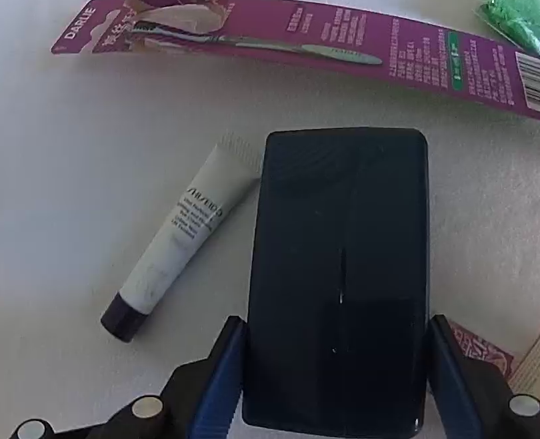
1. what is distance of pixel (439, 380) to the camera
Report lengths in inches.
Approximately 3.6 inches
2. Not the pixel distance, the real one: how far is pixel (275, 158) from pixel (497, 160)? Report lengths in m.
Approximately 0.084 meters
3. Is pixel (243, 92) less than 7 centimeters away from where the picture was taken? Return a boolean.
False
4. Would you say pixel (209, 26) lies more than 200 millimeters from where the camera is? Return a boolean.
False
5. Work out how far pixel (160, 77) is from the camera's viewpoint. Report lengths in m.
Approximately 0.163 meters
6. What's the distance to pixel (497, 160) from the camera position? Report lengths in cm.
Approximately 13.7 centimeters
